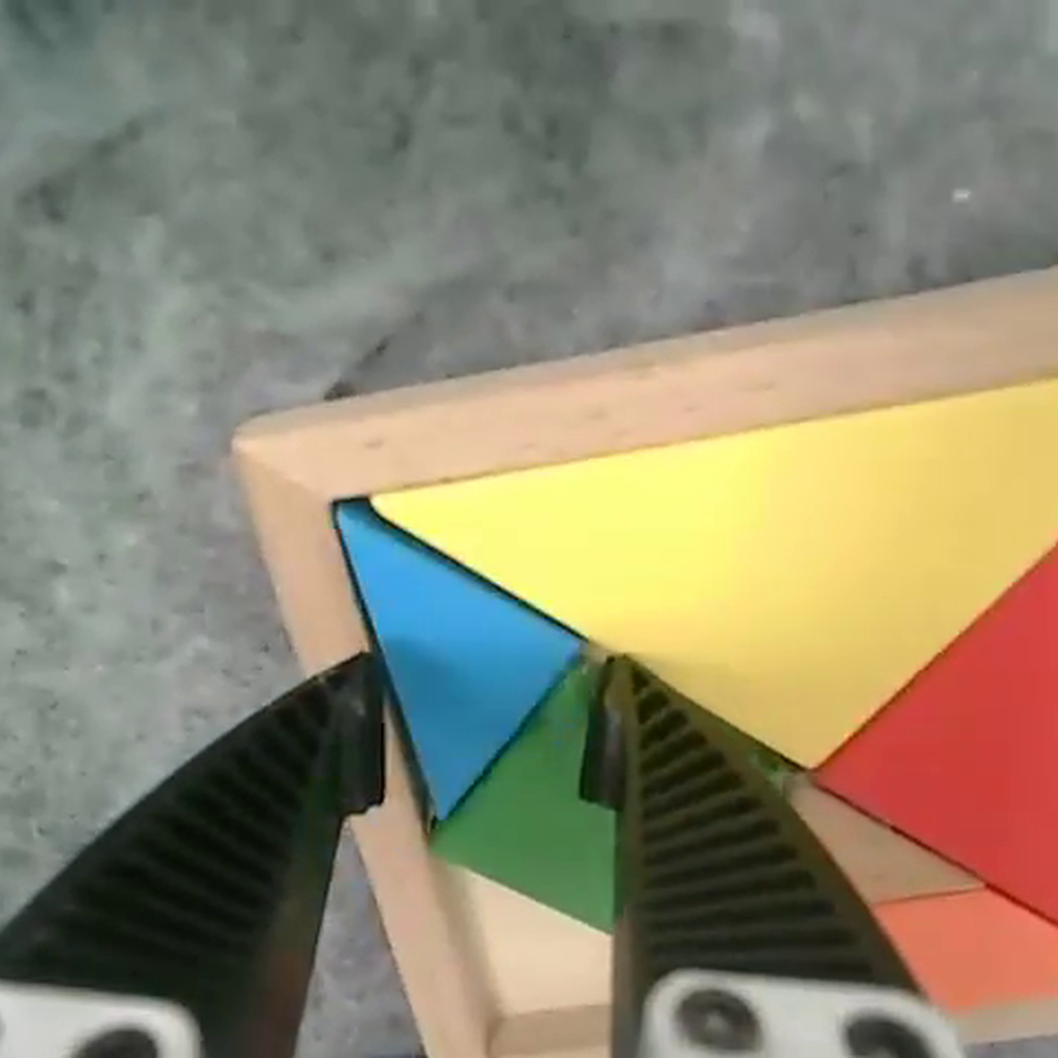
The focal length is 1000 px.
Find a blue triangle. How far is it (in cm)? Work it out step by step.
Location: (474, 660)
Opposite edges: (387, 662), (535, 611)
Span in pixels = sqrt((535 - 387)**2 + (662 - 611)**2) = 157 px
True span ~ 2.1 cm
Distance = focal length * true span / span in pixels = 1000 * 2.1 / 157 = 13.4 cm
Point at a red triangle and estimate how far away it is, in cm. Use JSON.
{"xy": [1008, 759], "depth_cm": 13.8}
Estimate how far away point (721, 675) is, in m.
0.133
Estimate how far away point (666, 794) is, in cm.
10.1
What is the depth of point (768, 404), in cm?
11.7
